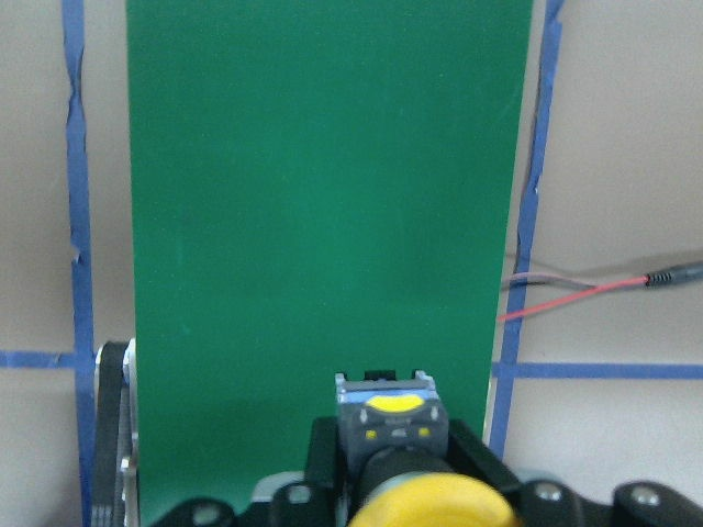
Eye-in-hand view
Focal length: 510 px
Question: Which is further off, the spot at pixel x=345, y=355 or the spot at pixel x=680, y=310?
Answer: the spot at pixel x=680, y=310

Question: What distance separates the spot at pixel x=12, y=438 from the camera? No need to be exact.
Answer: 30 centimeters

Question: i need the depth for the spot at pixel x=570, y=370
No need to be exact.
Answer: 32 centimeters

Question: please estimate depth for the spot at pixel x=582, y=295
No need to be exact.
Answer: 31 centimeters

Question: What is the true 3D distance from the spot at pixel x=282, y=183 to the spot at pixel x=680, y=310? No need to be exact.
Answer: 27 centimeters

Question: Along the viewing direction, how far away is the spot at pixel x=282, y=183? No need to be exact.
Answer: 21 centimeters

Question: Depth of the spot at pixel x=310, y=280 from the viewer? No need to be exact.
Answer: 22 centimeters

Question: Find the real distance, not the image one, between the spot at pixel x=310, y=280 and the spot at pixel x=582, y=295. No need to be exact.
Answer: 18 centimeters

